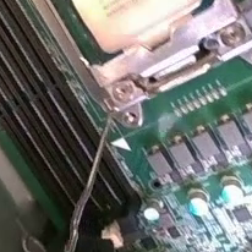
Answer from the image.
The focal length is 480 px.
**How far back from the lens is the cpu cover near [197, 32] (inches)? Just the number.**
7.0

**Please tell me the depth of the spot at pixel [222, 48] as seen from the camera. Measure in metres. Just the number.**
0.181

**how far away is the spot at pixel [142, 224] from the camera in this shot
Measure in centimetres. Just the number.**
22.3

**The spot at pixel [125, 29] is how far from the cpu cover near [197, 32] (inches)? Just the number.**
1.0

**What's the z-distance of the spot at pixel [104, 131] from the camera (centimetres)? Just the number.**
20.7

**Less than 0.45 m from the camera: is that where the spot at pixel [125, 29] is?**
yes

